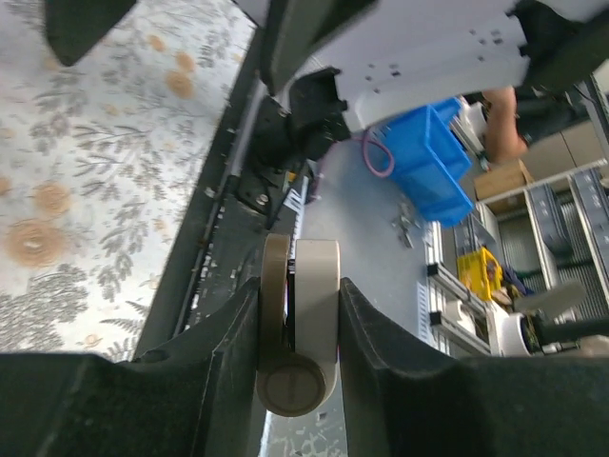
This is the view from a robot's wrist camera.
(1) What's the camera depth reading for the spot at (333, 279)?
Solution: ~12.8 centimeters
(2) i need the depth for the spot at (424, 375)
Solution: ~4.4 centimeters
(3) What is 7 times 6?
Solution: 7 times 6 is 42.
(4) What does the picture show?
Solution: A black gripper holds a pale grey and brown object above a cluttered workspace, with a patterned surface on the left and a blue bin on the right.
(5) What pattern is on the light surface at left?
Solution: Leaves and flowers
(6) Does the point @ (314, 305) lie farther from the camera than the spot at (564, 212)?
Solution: no
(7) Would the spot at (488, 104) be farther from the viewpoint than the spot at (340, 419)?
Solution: yes
